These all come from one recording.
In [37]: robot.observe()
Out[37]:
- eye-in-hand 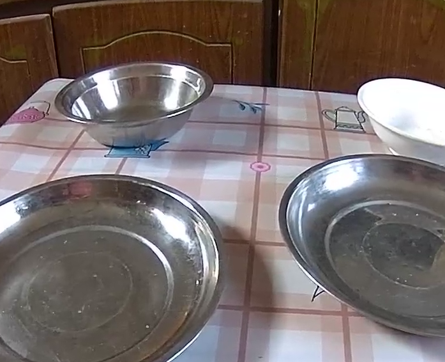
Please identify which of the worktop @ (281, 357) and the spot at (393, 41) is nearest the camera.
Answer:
the worktop @ (281, 357)
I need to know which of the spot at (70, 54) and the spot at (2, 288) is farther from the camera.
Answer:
the spot at (70, 54)
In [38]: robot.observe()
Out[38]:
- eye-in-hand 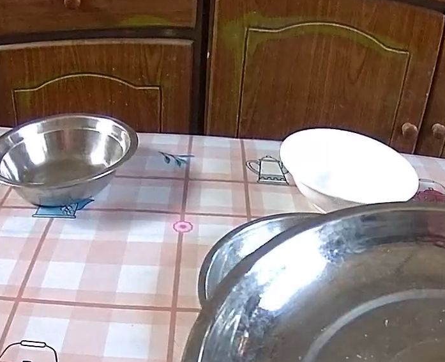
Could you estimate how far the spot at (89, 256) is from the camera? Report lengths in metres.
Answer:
approx. 0.421 m
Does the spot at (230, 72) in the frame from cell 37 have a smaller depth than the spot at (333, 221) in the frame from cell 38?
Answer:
nope
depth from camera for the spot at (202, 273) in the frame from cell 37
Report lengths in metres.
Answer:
approx. 0.320 m
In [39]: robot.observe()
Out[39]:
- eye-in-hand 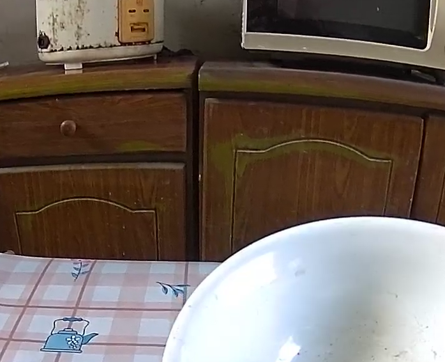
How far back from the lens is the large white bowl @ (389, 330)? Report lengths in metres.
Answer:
approx. 0.173 m
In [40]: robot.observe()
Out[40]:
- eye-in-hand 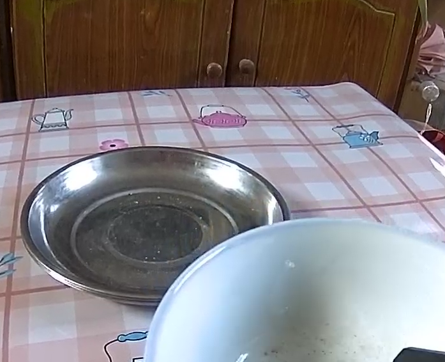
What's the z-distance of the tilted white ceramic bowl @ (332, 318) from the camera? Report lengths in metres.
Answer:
approx. 0.169 m
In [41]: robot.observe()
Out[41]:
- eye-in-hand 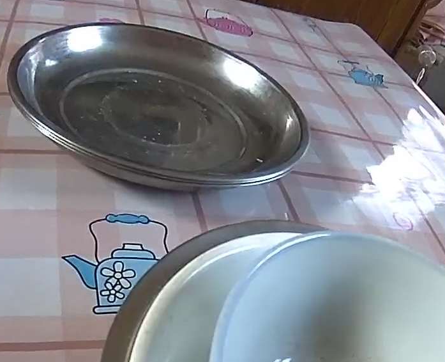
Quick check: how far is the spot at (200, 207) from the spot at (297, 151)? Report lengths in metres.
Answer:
approx. 0.075 m
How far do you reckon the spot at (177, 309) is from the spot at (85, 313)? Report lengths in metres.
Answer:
approx. 0.114 m
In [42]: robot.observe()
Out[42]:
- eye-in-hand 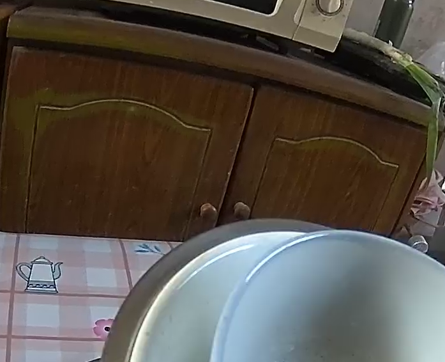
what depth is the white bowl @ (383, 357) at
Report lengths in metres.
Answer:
approx. 0.152 m
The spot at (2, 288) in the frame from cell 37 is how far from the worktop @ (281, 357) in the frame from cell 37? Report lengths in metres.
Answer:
approx. 0.210 m
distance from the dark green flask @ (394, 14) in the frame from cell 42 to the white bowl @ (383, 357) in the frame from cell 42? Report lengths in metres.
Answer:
approx. 0.989 m
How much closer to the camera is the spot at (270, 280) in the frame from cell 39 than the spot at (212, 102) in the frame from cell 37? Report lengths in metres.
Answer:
0.421 m
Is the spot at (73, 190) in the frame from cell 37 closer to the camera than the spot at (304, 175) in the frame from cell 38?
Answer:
yep
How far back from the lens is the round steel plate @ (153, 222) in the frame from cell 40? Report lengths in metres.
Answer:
approx. 0.398 m
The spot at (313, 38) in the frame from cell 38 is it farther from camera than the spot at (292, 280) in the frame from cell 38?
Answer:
yep
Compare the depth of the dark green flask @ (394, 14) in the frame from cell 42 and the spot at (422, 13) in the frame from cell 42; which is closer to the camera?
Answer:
the dark green flask @ (394, 14) in the frame from cell 42
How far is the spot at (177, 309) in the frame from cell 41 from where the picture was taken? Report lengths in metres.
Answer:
approx. 0.110 m
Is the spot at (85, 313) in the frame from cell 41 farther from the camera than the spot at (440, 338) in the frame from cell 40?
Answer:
yep
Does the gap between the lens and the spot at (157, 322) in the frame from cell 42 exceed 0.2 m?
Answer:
nope
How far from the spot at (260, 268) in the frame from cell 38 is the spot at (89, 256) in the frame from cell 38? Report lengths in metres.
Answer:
approx. 0.276 m
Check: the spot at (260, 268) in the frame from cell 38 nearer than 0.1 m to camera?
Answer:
nope
